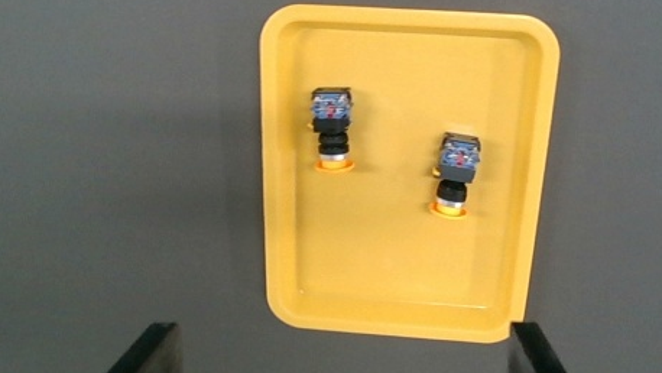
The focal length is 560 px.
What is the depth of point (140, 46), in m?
0.544
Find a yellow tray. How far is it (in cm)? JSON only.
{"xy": [362, 262], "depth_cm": 59.1}
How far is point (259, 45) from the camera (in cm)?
53.4
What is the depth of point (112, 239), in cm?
61.1
